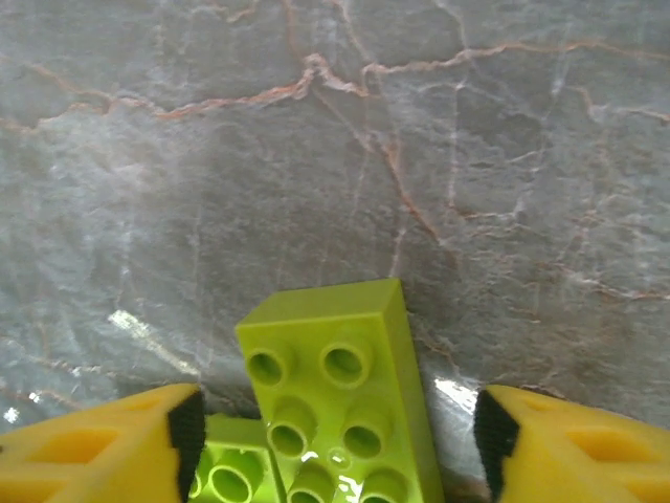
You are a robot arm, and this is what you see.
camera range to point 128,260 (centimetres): 11.2
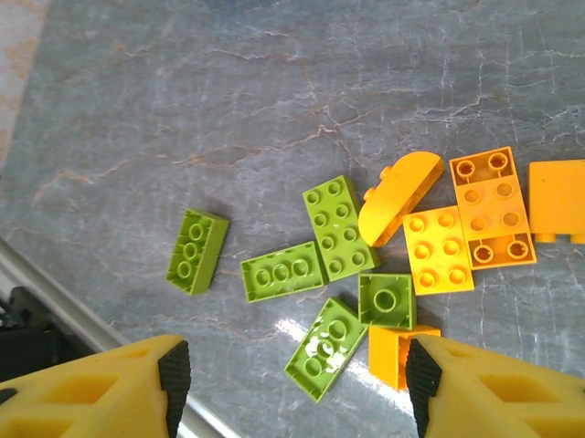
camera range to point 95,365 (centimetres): 7.2
